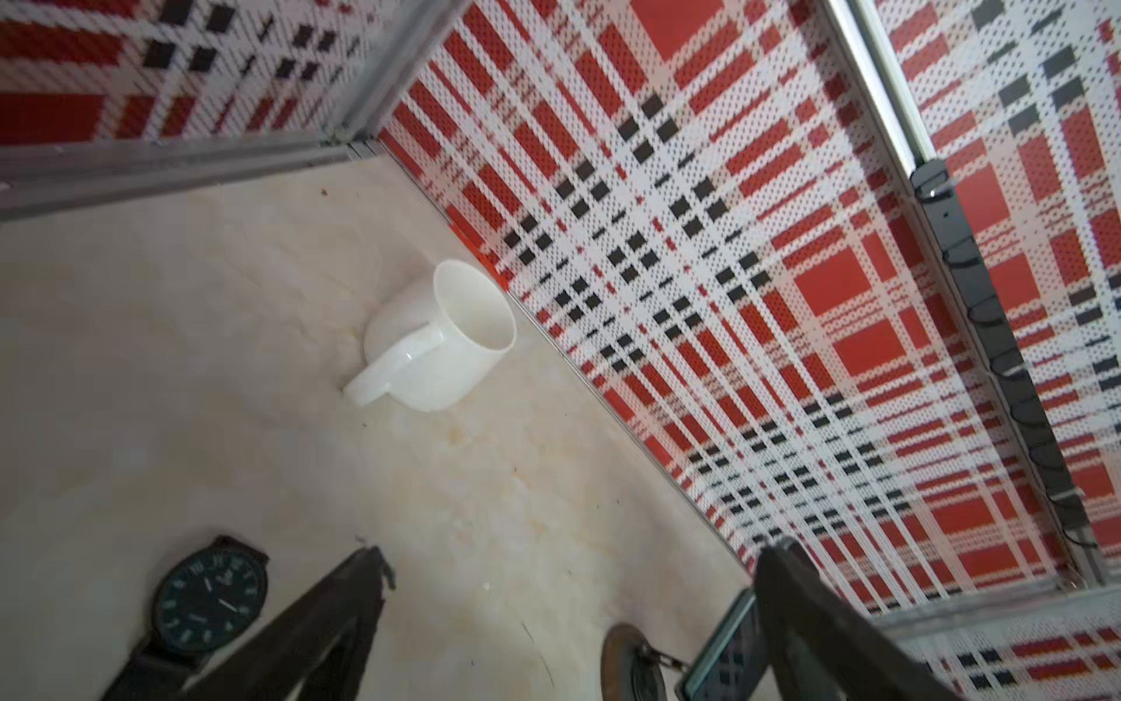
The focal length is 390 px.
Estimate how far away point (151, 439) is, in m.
0.19
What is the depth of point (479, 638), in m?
0.27
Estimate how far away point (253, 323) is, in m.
0.25
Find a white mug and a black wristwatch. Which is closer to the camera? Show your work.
White mug: pixel (441, 334), depth: about 26.6 cm
Black wristwatch: pixel (208, 600), depth: about 17.1 cm
Comparison: 17.1 < 26.6
Answer: black wristwatch
